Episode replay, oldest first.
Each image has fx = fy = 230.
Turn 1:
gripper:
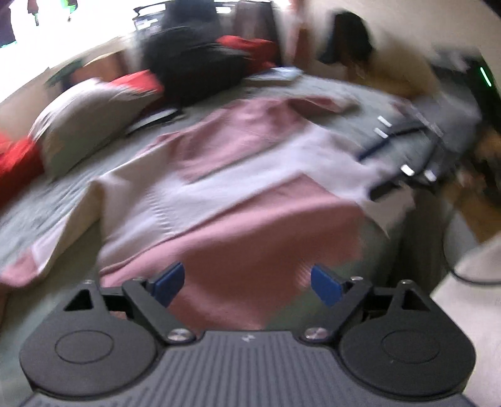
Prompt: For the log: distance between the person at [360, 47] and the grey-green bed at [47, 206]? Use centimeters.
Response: 172.6 cm

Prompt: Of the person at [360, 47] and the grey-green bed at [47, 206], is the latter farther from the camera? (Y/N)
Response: N

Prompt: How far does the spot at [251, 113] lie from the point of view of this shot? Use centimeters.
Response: Maybe 50.9 cm.

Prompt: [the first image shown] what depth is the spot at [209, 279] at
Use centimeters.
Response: That's 21.7 cm.

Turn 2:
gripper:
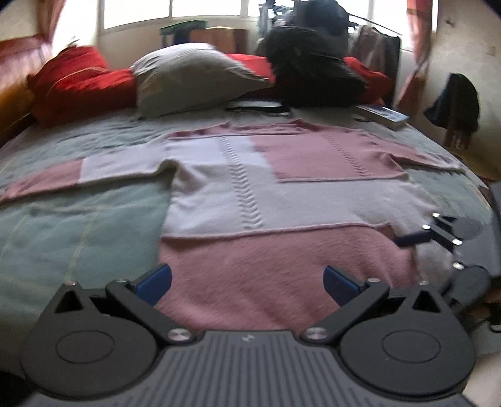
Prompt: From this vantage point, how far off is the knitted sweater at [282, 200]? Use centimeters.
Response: 30.6 cm, roughly.

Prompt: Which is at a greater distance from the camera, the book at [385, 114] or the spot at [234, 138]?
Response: The book at [385, 114] is deeper.

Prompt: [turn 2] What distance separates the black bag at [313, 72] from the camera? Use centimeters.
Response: Estimated at 63.8 cm.

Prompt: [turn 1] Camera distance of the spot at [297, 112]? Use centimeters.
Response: That's 45.1 cm.

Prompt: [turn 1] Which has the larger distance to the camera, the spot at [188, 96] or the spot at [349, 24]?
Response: The farther one is the spot at [349, 24].

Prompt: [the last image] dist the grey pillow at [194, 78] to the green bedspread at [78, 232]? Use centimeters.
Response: Just about 61.0 cm.

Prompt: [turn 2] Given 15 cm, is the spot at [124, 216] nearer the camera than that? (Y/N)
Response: N

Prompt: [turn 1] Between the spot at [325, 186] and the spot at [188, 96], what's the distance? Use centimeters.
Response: approx 61.7 cm

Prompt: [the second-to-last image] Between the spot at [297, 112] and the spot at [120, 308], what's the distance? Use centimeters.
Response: Around 46.9 cm.

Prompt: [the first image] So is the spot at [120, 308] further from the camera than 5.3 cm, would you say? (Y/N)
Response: Y

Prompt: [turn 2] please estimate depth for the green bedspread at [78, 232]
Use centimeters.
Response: Somewhere near 24.2 cm.

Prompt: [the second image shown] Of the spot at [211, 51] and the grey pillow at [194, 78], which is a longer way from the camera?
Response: The spot at [211, 51] is further.

